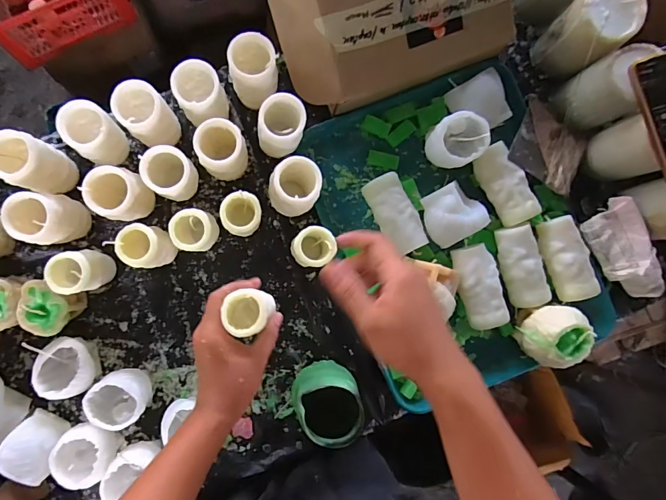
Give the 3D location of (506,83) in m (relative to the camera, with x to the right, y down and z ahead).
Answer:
(0.250, -0.244, 0.619)

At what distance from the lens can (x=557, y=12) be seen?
1.973 feet

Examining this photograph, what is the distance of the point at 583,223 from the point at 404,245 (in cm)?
26.9

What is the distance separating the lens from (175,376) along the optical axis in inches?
22.14

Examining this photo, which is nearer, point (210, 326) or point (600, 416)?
point (210, 326)

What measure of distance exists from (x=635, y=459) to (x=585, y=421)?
0.599 ft

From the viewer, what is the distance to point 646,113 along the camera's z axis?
0.537 m

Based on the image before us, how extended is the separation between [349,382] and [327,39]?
43.4cm

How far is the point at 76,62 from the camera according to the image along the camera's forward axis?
1019 mm

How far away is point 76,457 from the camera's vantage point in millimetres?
510

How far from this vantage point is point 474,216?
1.845 ft

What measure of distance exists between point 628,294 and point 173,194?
636 millimetres

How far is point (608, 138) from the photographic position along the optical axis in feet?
1.937

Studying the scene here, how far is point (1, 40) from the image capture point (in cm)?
84.3

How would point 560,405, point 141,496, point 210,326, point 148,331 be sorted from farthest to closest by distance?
point 560,405 → point 148,331 → point 210,326 → point 141,496

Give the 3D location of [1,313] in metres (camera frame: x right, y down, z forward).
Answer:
(-0.419, 0.080, 0.467)

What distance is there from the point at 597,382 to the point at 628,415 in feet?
0.478

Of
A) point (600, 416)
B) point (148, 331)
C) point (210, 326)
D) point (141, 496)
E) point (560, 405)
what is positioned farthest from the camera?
point (600, 416)

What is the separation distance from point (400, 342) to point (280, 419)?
312mm

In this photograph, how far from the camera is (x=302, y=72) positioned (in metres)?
0.543

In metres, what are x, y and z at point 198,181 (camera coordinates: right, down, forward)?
(-0.199, -0.101, 0.575)

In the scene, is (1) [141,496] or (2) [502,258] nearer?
(1) [141,496]

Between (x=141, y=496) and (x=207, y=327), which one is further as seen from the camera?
(x=207, y=327)
